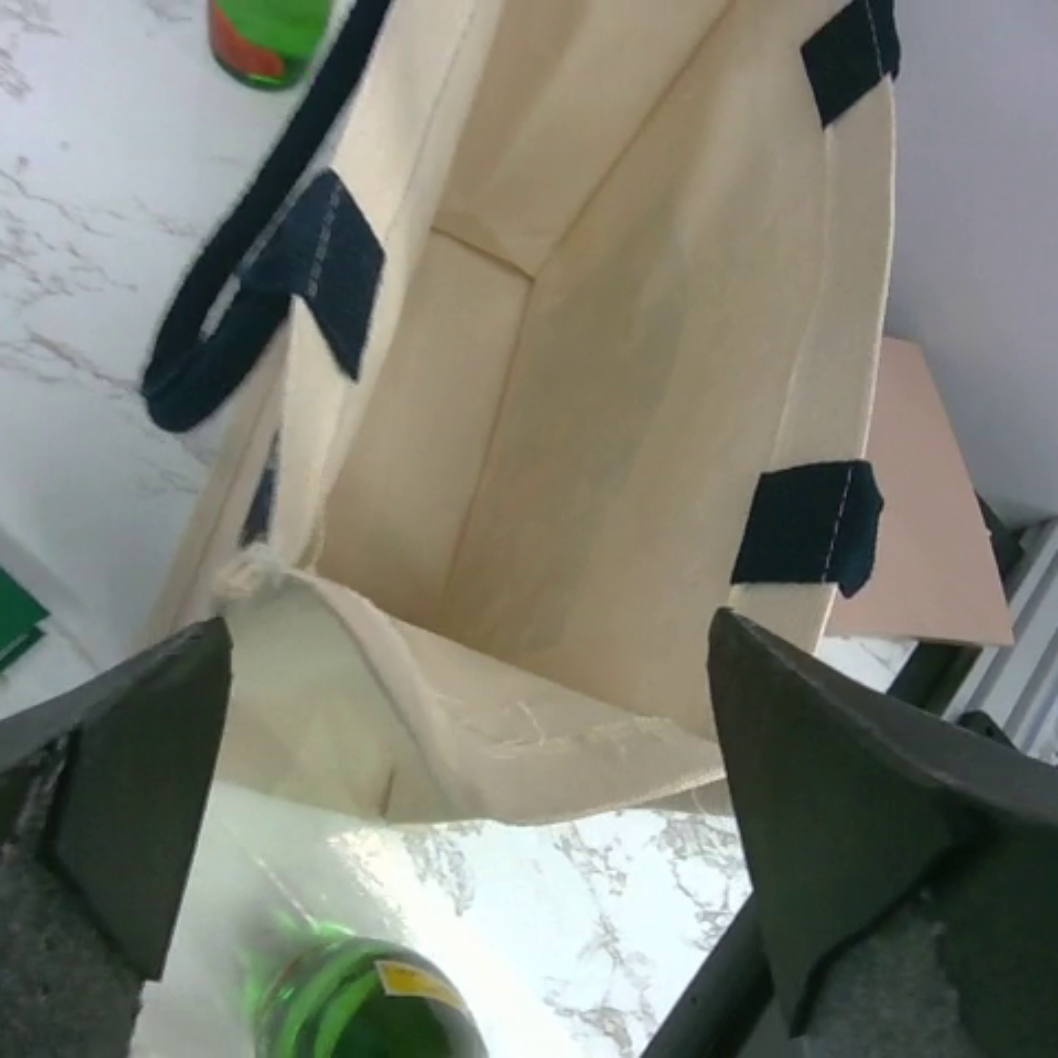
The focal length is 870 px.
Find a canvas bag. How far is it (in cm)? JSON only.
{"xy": [547, 347], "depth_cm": 45.2}
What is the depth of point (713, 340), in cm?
31.1
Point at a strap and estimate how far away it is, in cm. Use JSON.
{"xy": [812, 519], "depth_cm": 22.6}
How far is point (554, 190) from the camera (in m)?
0.452
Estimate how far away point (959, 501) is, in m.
0.590
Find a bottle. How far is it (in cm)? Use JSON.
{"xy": [265, 42], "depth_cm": 47.6}
